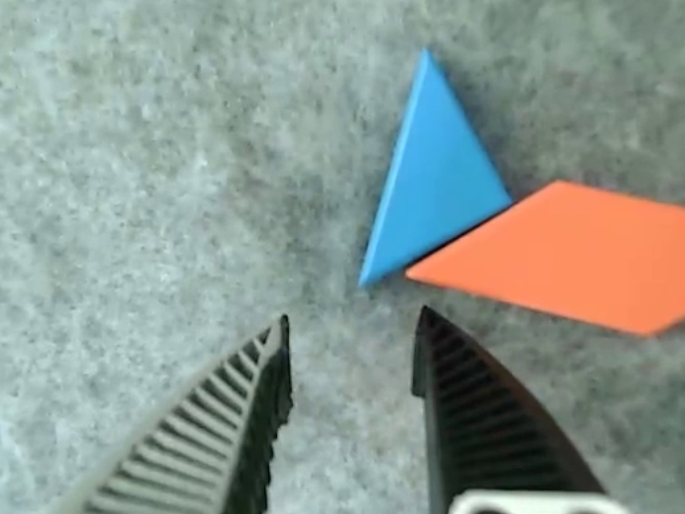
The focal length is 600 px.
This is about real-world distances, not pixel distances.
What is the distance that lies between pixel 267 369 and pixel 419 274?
0.035m

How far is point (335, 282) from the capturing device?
0.127m

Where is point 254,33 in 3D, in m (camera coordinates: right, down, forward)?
(-0.017, -0.044, 0.118)

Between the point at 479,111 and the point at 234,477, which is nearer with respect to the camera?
the point at 234,477

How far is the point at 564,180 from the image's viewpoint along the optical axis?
0.394 feet

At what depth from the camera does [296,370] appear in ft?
0.433

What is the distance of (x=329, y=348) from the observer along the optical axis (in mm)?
130

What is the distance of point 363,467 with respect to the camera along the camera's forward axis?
0.446 feet

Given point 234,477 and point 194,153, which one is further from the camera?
point 194,153

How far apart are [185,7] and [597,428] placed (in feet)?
0.398

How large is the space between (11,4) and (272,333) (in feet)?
0.273

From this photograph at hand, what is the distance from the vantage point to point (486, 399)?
0.097 metres

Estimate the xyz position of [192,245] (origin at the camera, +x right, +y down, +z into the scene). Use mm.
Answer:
(-32, -3, 128)

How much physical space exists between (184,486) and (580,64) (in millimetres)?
101

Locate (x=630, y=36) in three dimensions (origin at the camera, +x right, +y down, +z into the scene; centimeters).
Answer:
(5.4, -4.1, 11.3)

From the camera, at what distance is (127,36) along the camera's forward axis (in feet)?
0.391

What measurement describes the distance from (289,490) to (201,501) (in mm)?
64

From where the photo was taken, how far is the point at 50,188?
0.127 metres

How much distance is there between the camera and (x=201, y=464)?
0.085m

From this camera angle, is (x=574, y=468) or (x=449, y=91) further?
(x=449, y=91)

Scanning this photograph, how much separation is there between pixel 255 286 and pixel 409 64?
5.5 cm
